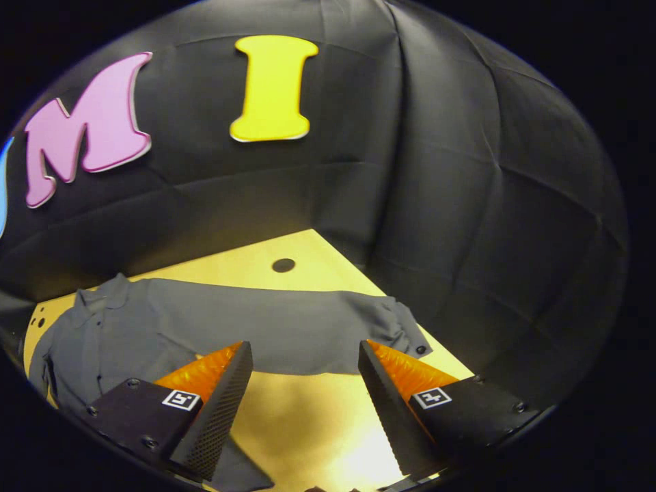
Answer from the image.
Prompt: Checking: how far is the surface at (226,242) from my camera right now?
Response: 49cm

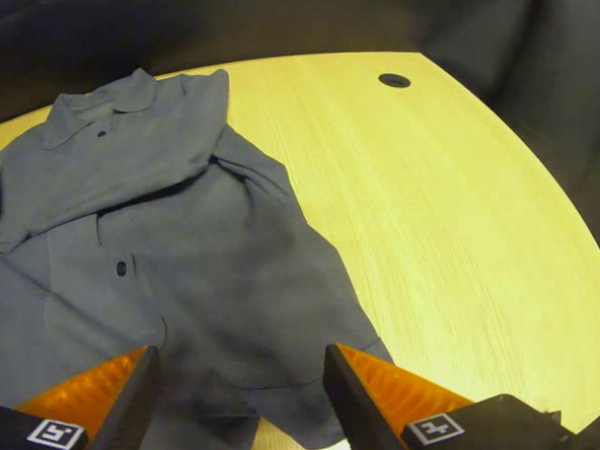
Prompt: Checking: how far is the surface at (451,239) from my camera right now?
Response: 29cm

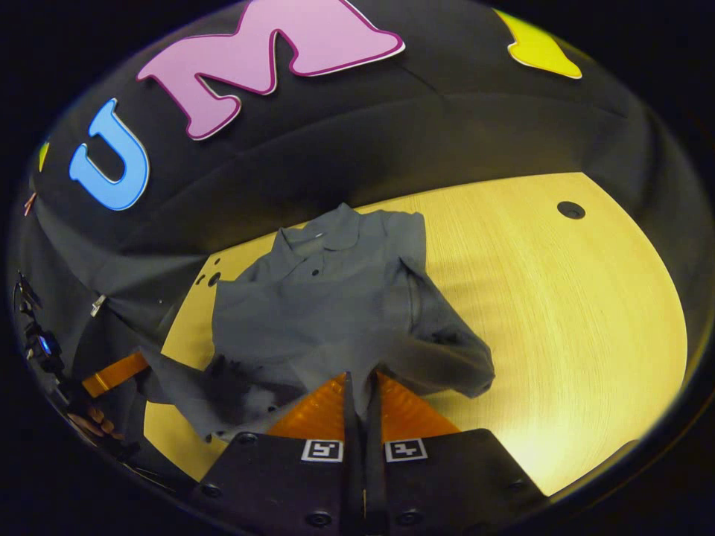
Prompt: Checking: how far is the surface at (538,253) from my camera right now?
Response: 26cm

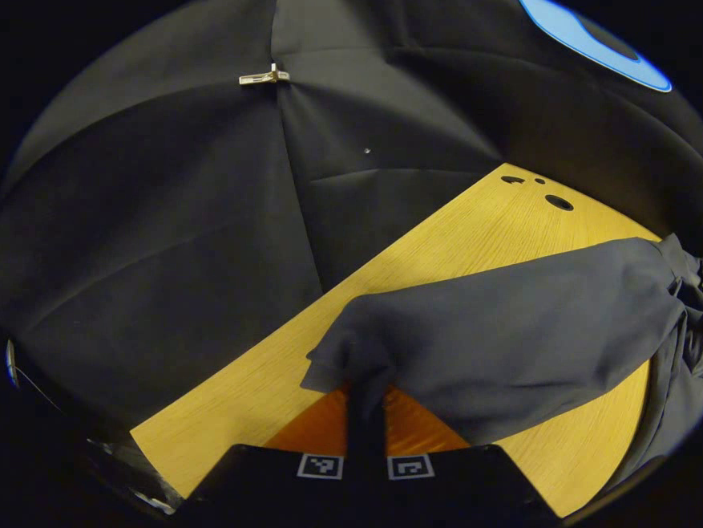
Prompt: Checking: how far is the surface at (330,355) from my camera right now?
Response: 16cm

